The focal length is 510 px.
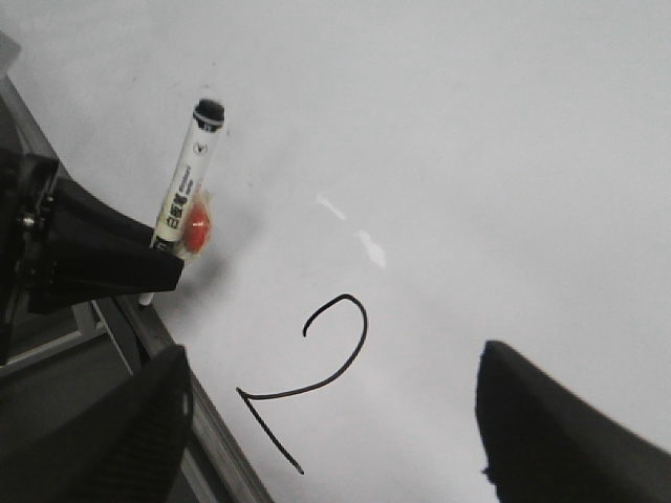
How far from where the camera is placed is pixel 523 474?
0.092 metres

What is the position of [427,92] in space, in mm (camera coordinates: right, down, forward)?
(51, -86, 300)

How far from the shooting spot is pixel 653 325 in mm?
218

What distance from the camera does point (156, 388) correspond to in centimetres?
9.2

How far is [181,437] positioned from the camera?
0.102 m

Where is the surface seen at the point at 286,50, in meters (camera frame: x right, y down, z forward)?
(-0.037, -0.135, 0.365)

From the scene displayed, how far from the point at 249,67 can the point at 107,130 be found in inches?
6.23

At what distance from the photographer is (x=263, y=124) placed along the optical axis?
0.363 m

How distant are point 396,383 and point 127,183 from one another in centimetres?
28.3

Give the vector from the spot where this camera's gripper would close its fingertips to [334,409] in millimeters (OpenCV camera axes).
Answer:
(-3, 62, 169)

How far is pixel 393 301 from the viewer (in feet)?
0.928

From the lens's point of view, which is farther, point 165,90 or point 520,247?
point 165,90

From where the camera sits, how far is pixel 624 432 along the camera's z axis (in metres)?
0.076

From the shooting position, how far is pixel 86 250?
0.791 ft

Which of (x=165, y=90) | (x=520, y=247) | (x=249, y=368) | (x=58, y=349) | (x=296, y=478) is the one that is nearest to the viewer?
(x=520, y=247)

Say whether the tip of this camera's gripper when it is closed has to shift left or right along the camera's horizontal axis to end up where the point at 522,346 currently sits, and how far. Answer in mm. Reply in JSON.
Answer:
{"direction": "right", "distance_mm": 86}

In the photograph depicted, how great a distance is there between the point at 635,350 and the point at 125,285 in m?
0.239

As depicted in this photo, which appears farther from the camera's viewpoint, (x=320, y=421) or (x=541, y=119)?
(x=320, y=421)

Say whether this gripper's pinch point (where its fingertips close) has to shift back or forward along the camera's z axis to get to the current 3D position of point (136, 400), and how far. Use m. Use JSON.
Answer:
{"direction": "back", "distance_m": 0.030}

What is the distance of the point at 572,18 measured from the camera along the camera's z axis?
0.264 meters

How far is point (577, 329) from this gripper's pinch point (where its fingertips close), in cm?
15.7

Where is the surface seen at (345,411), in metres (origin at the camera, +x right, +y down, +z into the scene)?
(0.003, 0.094, 0.284)

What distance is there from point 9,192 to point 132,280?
2.69 inches

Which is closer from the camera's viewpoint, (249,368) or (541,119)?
(541,119)

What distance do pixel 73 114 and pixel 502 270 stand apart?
42.6 centimetres

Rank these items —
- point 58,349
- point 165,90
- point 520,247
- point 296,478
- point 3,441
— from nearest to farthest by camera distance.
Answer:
1. point 520,247
2. point 296,478
3. point 165,90
4. point 3,441
5. point 58,349

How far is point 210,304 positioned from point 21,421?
1.130 meters
